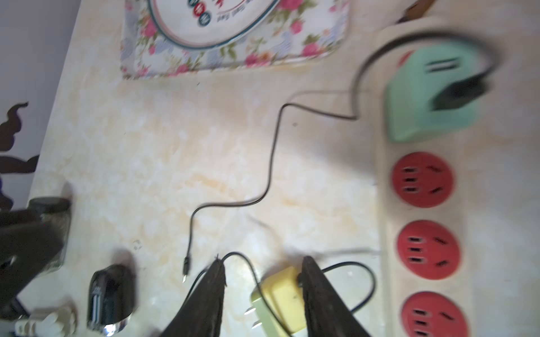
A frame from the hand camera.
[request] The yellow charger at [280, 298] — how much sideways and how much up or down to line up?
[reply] 15 millimeters to the right, then 87 millimeters down
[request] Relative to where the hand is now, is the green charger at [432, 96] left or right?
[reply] right
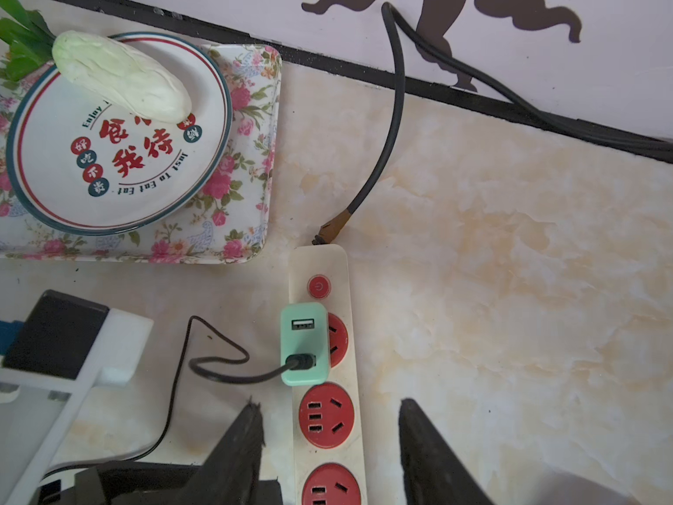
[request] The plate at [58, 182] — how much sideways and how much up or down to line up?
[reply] 247 millimeters to the left, then 21 millimeters up
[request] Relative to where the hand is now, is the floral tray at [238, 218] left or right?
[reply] left
